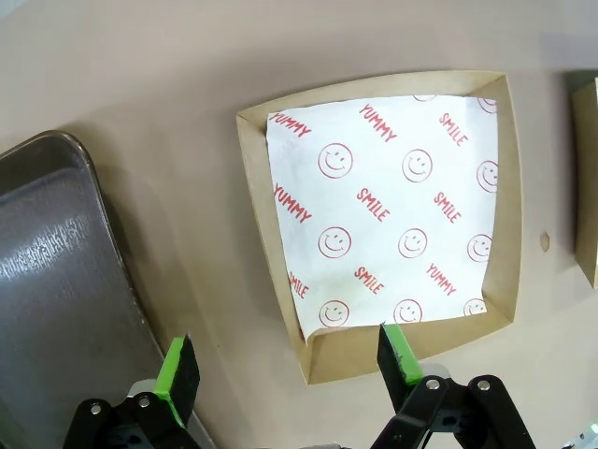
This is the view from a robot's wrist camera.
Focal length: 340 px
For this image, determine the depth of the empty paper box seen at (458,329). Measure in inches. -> Roughly 7.1 inches from the viewpoint.
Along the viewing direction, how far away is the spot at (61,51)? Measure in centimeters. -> 14.4 centimeters from the camera.
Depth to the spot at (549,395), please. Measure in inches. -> Maybe 9.7 inches.
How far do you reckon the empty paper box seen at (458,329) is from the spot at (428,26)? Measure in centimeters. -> The distance is about 17.5 centimeters.
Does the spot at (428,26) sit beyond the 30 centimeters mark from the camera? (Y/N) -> N
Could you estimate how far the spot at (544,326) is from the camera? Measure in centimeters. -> 21.5 centimeters from the camera.
